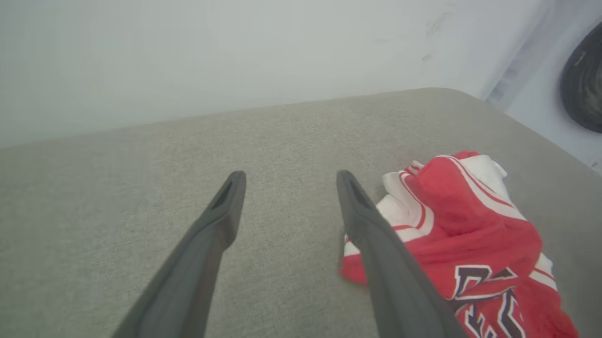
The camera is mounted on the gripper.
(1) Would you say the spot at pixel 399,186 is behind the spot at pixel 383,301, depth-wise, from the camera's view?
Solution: Yes.
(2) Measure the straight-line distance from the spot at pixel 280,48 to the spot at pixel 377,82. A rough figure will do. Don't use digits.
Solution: Three hundred twenty-four millimetres.
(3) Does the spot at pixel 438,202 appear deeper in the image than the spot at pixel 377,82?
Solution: No.
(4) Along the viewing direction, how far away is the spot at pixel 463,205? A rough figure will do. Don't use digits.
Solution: One hundred eighty-six millimetres.
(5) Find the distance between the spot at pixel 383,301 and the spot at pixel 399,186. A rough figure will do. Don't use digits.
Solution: One hundred ninety-two millimetres.
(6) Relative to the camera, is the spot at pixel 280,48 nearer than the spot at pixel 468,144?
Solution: No.
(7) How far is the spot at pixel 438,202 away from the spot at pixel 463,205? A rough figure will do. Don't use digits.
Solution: Nineteen millimetres.
